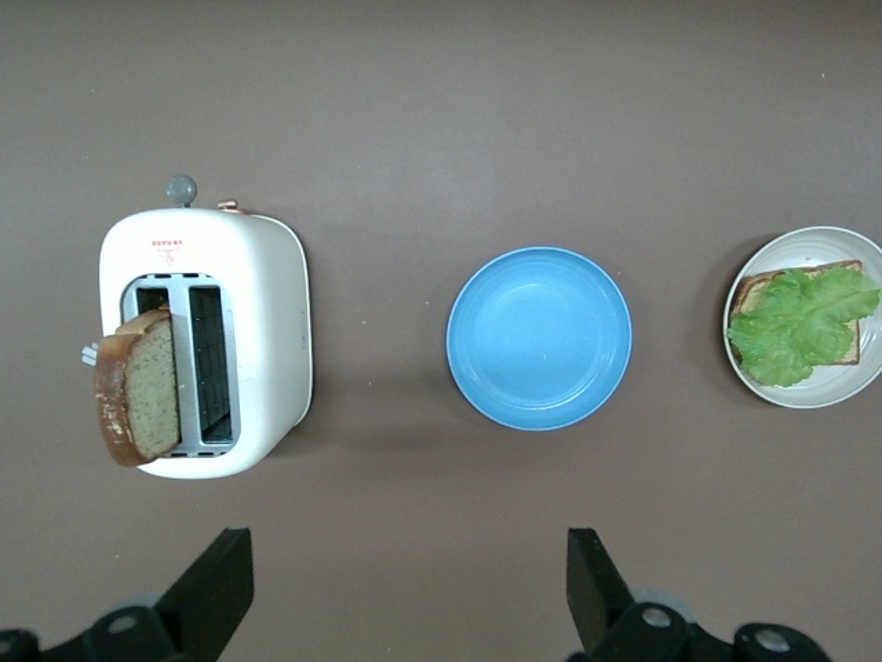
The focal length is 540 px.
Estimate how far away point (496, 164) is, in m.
0.564
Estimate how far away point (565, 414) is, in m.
0.589
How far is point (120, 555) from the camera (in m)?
0.623
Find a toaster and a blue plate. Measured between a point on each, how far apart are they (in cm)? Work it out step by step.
Toaster: pixel (270, 331), depth ≈ 44.1 cm
Blue plate: pixel (540, 339), depth ≈ 58.7 cm
Offset across the image ≈ 24.9 cm
Depth offset = 58.7 - 44.1 = 14.6 cm
Distance = √(offset across the image² + depth offset²) = √(24.9² + 14.6²) = 28.9 cm
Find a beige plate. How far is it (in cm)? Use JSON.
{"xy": [826, 393], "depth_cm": 59.4}
